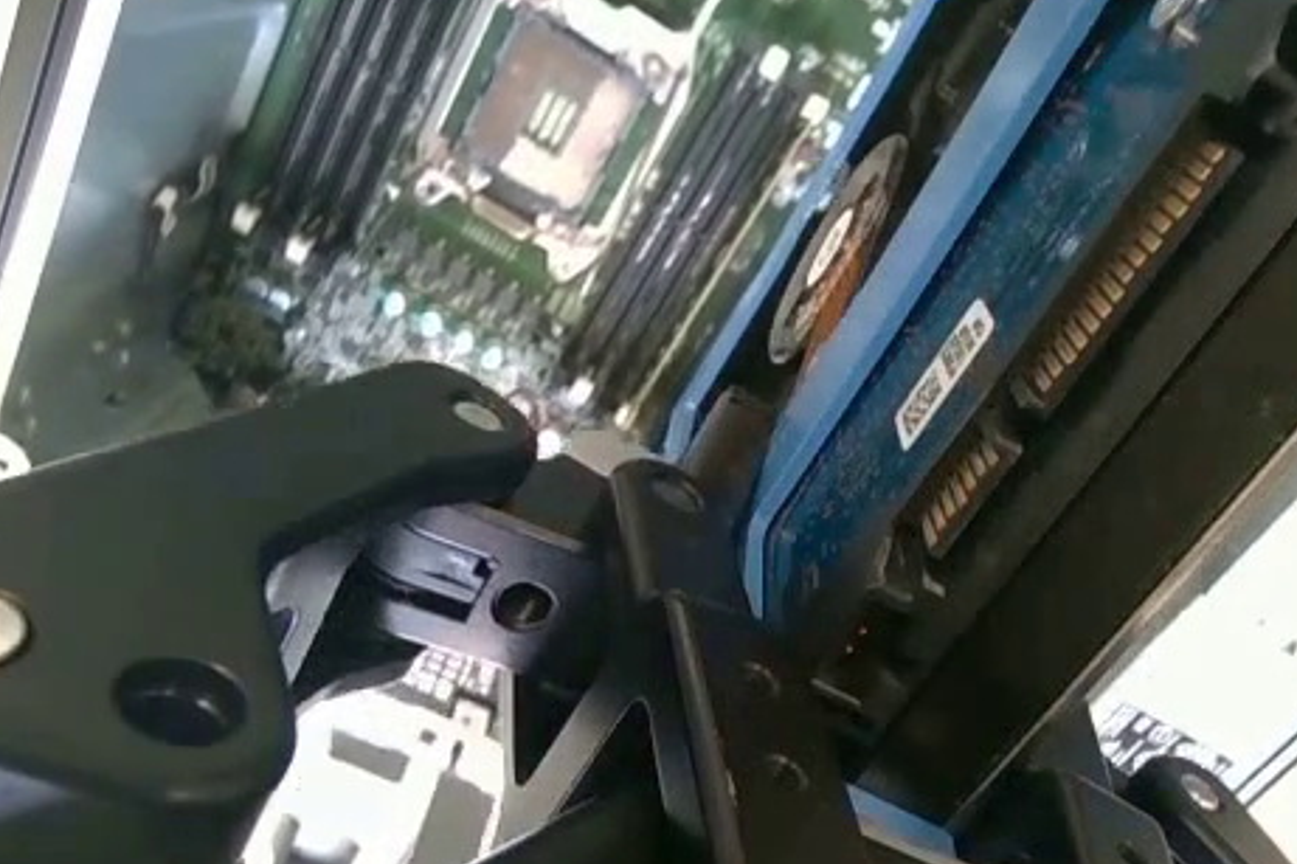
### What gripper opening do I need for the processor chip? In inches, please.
~2.0 in

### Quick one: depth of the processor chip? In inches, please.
~16.1 in

